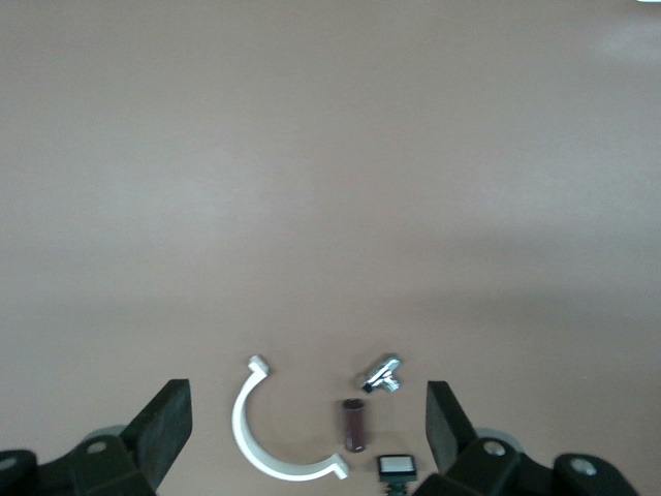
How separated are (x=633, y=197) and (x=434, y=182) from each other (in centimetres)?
25.2

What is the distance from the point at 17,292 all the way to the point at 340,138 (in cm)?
48.7

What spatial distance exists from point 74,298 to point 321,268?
34.1 centimetres

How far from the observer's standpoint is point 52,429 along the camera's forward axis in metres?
0.560

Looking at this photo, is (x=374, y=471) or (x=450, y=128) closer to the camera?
(x=450, y=128)

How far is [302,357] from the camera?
1.761 ft

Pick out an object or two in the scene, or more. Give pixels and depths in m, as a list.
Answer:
- clip (244, 438): 0.534 m

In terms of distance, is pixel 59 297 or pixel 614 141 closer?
pixel 614 141

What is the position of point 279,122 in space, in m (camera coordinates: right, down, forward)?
(-0.069, -0.166, 0.510)

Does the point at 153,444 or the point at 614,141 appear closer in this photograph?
the point at 153,444

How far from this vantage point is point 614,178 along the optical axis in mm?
501

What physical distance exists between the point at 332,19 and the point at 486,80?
8.18 inches

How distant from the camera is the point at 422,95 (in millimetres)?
501

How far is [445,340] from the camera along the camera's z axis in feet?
1.730

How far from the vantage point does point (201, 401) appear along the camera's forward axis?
54.8 centimetres

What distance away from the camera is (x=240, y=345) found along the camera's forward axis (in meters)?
0.539

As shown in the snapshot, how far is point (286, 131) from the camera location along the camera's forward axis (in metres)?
0.511

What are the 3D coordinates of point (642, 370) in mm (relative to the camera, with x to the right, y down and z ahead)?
(406, 155, 521)
